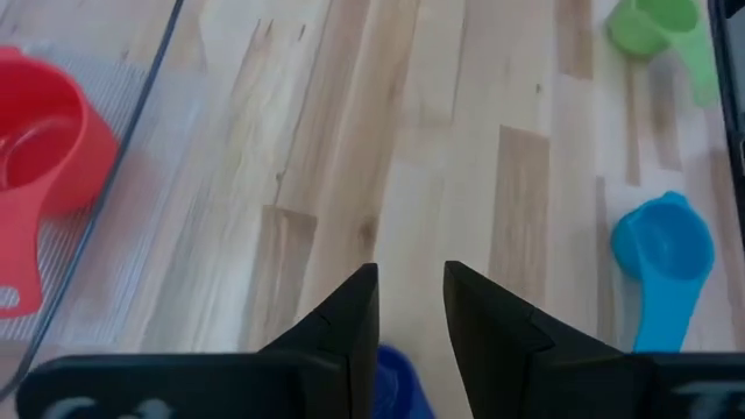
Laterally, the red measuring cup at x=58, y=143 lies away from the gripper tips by 22.6 centimetres to the left.
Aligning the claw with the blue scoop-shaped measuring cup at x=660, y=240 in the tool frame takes 22.5 centimetres to the right and 7.1 centimetres down.
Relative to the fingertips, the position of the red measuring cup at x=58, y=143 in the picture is higher.
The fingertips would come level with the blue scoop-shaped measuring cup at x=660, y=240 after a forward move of 18.7 centimetres.
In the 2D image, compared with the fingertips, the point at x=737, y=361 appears lower.
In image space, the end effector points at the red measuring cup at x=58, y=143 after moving up.
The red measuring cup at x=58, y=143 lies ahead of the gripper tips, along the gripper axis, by 15.7 centimetres.
